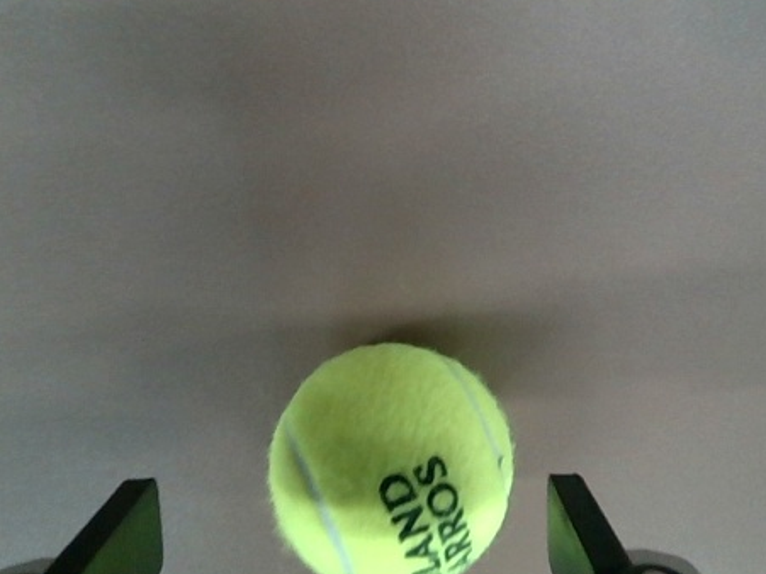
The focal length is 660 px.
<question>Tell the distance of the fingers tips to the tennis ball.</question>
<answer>13 millimetres</answer>
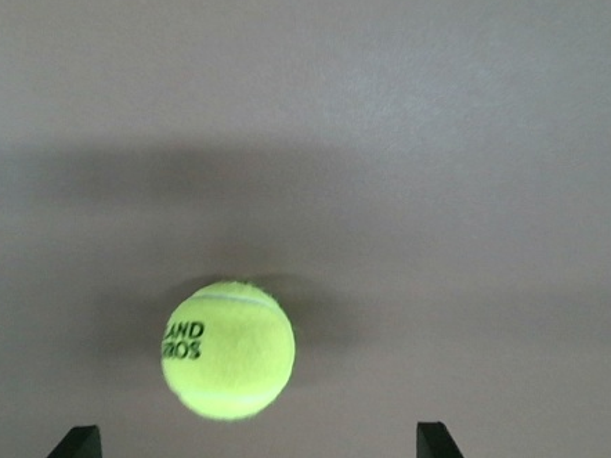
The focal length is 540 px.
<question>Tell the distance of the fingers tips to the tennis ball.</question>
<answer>91 millimetres</answer>
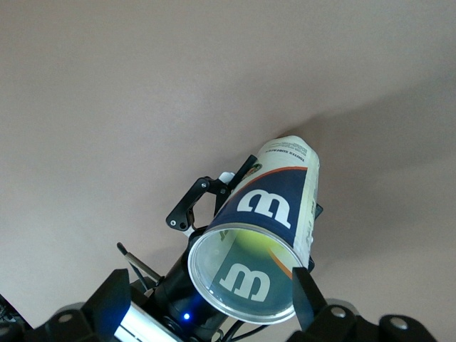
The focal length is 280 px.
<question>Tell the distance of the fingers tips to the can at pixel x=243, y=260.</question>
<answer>65 millimetres</answer>
